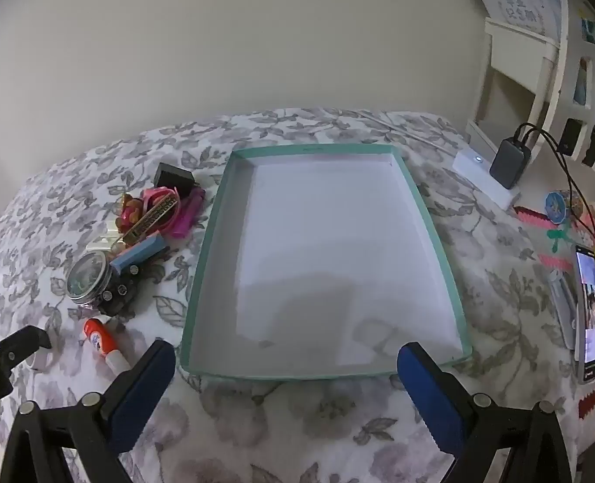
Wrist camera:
Query: What's the camera depth reading for pixel column 239, row 138? Tell me briefly.
Result: Around 444 mm.
Query: Depth estimate for pixel column 279, row 218, please. Answer in a sentence.
Result: That's 306 mm.
Query: Less than 1000 mm between the lens and pixel column 405, row 144?
Result: Yes.
Query: Distance from camera: which is greater, pixel column 464, row 88 or pixel column 216, row 185? Answer in a sentence.
Result: It would be pixel column 464, row 88.
Query: how far apart pixel column 216, row 185 and pixel column 493, row 197
Tell me briefly.
Result: Close to 410 mm.
Query: Find the distance between pixel column 493, row 197 and the camera. Tell me briefly.
Result: Roughly 322 mm from the viewpoint.
Query: Estimate the real-world distance between pixel column 464, row 88 and pixel column 279, row 218. Answer in a sentence.
Result: I get 547 mm.
Query: I'm checking: pixel column 84, row 209 further than 890 mm from the camera?
Result: No.
